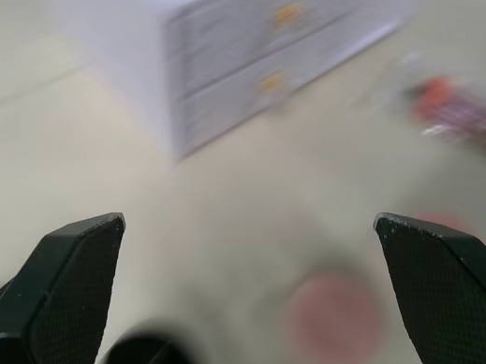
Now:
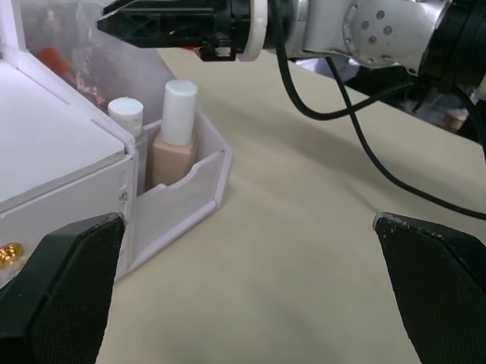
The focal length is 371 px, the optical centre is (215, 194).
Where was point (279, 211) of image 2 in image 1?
[459, 31]
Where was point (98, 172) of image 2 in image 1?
out of view
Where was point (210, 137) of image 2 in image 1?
out of view
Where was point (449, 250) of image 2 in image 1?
on the gripper
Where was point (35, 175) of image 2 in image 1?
out of view
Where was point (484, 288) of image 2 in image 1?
on the gripper
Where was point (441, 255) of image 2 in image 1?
on the gripper
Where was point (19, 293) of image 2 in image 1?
on the gripper
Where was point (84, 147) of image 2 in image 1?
out of view
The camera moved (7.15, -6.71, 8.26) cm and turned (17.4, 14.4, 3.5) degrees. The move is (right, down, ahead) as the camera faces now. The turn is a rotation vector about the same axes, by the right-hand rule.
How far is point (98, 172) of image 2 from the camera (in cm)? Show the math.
In image 1: out of view, so can't triangulate
Depth by eye: about 18.9 cm
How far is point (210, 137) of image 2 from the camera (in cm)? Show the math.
In image 1: out of view, so can't triangulate
Depth by eye: about 30.6 cm
